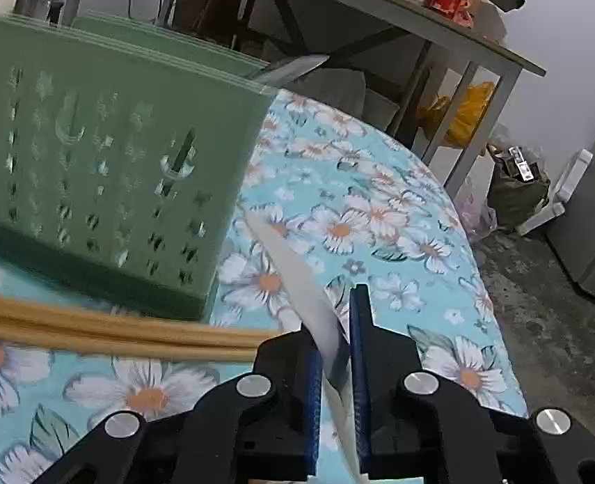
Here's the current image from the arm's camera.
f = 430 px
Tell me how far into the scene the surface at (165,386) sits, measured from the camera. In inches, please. around 7.9 in
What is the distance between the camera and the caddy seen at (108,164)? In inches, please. around 7.6 in
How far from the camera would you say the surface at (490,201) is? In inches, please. around 69.4 in
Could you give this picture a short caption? Gripper holding a utensil over a floral tablecloth
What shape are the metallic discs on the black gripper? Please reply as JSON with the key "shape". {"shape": "round"}
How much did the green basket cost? The photo gives no way to tell what the green basket cost.
